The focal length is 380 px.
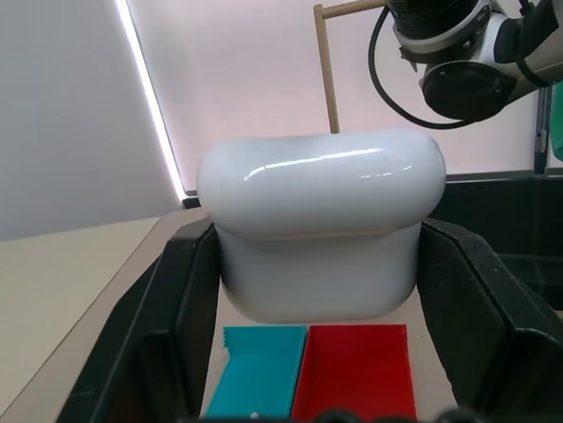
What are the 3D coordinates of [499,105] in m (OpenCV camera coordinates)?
(0.173, -0.084, 0.293)

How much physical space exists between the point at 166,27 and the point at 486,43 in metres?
0.867

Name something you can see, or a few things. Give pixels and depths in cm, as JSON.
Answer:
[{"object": "case", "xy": [320, 227], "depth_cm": 7.9}]

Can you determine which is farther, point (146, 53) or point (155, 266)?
point (146, 53)

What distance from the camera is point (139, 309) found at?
6.5cm

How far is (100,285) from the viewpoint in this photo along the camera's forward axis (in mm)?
477

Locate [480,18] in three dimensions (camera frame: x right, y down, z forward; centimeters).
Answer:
(14.0, -13.7, 26.0)

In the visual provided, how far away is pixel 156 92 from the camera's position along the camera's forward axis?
1010mm

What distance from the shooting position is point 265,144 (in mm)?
81

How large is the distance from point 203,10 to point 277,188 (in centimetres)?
98.2

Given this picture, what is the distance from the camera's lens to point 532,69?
26.6 centimetres

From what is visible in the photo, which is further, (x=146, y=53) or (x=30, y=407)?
(x=146, y=53)

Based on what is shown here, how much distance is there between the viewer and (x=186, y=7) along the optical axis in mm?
907

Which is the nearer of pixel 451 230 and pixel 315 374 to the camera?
pixel 451 230

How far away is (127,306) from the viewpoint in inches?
2.57

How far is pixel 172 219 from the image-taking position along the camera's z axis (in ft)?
2.142

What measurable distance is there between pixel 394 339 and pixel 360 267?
0.205 m

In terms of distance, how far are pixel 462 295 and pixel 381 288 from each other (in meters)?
0.021
